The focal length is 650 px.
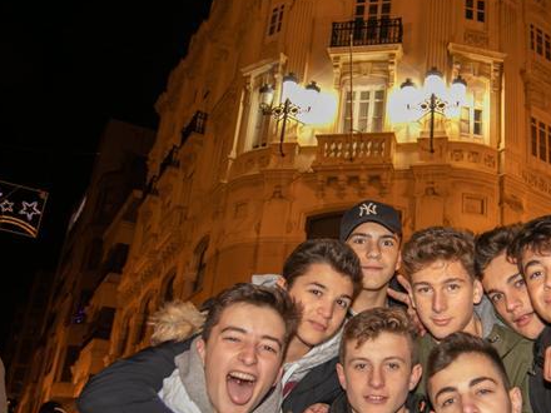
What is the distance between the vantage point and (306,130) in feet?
62.9

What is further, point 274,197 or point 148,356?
point 274,197

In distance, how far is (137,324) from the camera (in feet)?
79.9

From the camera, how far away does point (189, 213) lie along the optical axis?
22743mm

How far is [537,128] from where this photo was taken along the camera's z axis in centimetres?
1935

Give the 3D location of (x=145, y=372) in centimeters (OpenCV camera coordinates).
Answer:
(-56, 76, 311)

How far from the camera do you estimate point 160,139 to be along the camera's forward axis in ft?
105

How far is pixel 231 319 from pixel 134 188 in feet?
105

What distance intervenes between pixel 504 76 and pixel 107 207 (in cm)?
2796

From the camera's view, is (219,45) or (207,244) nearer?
(207,244)

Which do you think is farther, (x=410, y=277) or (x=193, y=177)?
(x=193, y=177)

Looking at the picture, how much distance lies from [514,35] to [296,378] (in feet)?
62.4

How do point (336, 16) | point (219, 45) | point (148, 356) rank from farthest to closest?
point (219, 45)
point (336, 16)
point (148, 356)

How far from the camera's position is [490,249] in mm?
3931

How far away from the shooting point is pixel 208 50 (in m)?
28.3

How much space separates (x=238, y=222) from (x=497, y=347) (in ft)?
49.9

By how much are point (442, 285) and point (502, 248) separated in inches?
17.6

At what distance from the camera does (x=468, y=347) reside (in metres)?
3.03

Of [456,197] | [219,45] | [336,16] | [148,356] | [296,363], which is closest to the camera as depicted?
[148,356]

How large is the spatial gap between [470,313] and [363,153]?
47.0ft

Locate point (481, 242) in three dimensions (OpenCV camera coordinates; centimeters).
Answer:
(135, 23, 407)

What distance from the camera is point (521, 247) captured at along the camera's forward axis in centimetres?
330

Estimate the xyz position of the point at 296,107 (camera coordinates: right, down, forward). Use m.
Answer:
(0.72, -2.83, 19.00)
